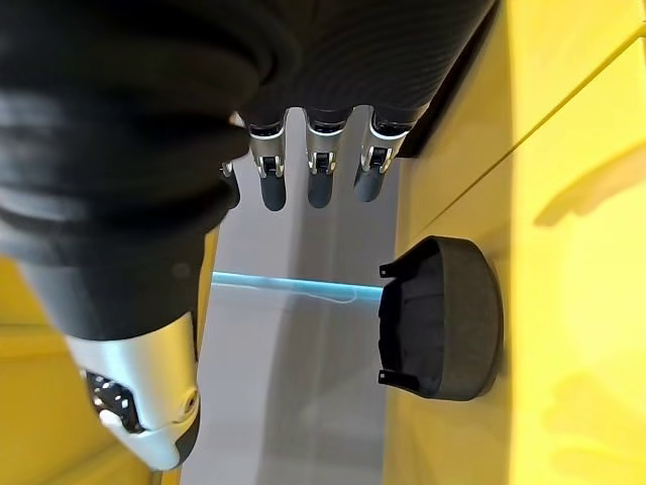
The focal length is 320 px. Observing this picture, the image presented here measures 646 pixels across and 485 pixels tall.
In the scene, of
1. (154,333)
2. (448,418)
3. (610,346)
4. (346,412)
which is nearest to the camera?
(154,333)

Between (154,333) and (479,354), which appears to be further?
(479,354)

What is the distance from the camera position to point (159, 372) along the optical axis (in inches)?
2.87

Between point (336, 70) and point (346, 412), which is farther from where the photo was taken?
point (346, 412)

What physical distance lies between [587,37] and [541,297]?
15.5 cm

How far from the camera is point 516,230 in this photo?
0.765 ft

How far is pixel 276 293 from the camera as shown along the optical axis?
32.85 inches

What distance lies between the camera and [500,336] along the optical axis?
0.775 ft

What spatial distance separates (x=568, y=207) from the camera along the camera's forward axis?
18.7 cm

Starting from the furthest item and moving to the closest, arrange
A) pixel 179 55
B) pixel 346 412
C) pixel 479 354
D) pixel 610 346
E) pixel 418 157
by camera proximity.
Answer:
1. pixel 346 412
2. pixel 418 157
3. pixel 479 354
4. pixel 610 346
5. pixel 179 55

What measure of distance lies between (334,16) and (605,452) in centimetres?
21.2

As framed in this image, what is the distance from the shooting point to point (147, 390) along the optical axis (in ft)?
0.241

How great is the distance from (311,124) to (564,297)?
0.172 meters

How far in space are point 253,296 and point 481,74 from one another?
2.211 ft

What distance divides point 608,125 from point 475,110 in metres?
0.166

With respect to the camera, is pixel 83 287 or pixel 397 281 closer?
pixel 83 287

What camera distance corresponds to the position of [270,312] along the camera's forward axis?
0.822m

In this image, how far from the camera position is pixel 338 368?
0.767 metres

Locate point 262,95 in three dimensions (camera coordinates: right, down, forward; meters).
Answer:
(-0.011, -0.041, 0.080)

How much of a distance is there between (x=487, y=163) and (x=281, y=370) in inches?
25.71

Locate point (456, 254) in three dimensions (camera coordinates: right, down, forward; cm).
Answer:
(12.0, -0.3, 25.6)

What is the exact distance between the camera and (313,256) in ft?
2.812

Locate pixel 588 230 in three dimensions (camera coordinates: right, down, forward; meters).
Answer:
(0.150, -0.015, 0.171)
